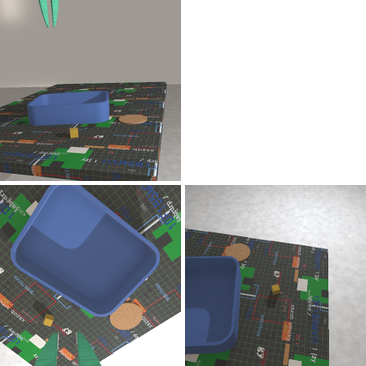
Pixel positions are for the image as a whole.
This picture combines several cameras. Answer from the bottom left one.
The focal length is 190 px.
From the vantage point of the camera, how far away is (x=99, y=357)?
62.3cm

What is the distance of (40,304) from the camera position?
52.0 cm

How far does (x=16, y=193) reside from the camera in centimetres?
40.2

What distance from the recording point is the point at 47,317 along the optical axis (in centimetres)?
51.9

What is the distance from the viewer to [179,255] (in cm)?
50.9
